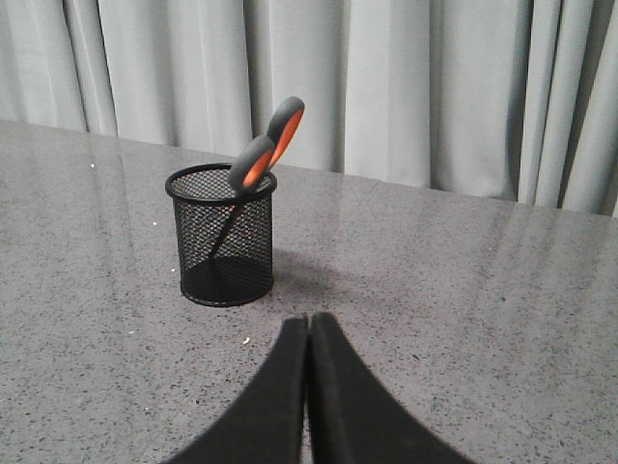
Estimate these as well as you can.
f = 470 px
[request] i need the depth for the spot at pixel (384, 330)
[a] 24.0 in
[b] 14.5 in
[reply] b
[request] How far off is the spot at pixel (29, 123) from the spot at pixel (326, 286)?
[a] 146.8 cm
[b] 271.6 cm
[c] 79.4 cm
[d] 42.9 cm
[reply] c
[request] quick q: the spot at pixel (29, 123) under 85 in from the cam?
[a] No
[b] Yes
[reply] b
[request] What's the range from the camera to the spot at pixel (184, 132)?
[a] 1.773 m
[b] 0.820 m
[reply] b
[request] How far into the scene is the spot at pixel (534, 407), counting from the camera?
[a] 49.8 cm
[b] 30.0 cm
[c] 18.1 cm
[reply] b
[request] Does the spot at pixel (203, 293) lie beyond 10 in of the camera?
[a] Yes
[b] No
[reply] a
